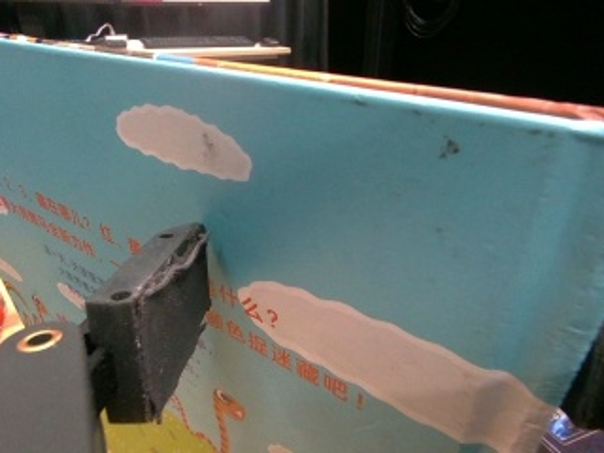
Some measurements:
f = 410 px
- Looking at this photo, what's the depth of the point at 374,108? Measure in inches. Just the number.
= 2.3
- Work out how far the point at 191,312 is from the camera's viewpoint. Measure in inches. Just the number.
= 3.5
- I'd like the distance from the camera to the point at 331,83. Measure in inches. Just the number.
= 2.4
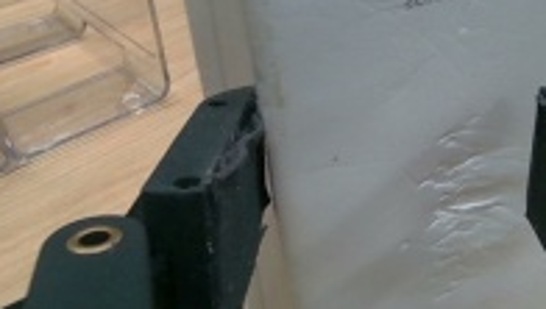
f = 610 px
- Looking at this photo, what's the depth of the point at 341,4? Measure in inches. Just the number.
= 3.2
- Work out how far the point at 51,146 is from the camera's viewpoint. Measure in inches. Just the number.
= 11.6
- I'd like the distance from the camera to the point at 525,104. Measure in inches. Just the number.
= 4.1
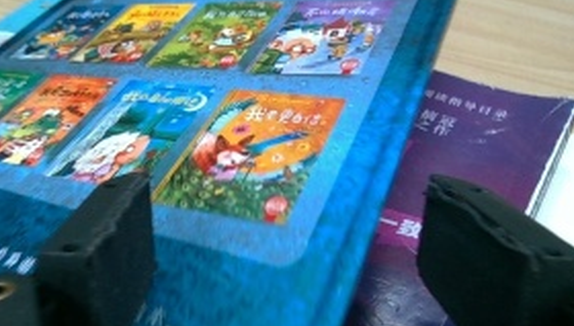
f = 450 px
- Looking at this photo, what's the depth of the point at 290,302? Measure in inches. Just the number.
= 3.3
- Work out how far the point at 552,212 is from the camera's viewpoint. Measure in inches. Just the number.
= 6.3
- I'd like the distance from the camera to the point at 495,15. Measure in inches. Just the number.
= 12.3
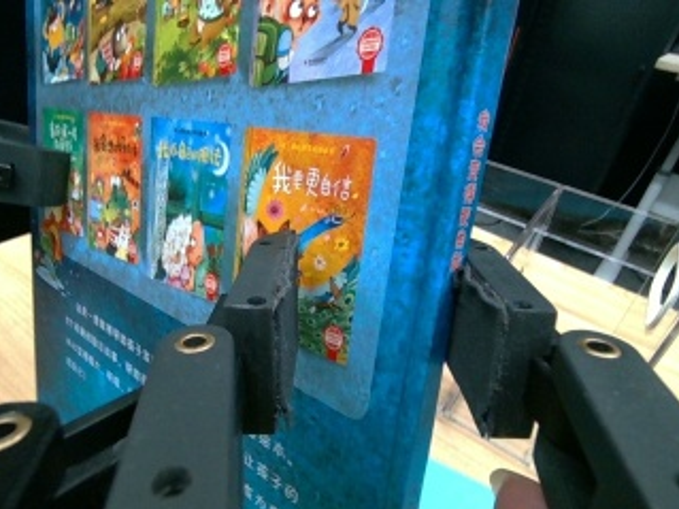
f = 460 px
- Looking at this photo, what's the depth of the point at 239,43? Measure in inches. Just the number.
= 4.8
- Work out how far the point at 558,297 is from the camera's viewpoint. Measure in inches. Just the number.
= 17.4
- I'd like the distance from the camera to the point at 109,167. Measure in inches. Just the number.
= 6.9
